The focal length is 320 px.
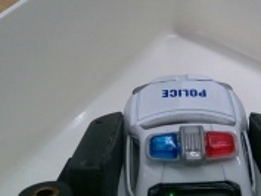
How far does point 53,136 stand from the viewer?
0.773 feet

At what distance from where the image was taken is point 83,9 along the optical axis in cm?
21.5

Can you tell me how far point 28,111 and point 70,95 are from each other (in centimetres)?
3.3

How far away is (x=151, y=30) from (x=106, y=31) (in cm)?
4.9

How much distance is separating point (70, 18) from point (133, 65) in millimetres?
74

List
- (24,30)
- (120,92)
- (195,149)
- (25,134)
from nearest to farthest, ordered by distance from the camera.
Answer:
(195,149) → (24,30) → (25,134) → (120,92)

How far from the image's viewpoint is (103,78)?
0.835 feet

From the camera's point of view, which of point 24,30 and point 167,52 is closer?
point 24,30

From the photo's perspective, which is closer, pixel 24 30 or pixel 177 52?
pixel 24 30

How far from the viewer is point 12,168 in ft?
0.726

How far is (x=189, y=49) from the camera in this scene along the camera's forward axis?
274mm

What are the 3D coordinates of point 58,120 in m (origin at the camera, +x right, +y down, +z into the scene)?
(-0.051, 0.016, 0.236)

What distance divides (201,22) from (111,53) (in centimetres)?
8.1

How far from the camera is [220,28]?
0.259 metres

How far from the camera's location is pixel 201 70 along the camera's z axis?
0.848 ft

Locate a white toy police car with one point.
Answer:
[188,165]

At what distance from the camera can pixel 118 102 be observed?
9.82 inches

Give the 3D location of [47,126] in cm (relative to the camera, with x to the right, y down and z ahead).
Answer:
(-5.8, 2.0, 23.2)
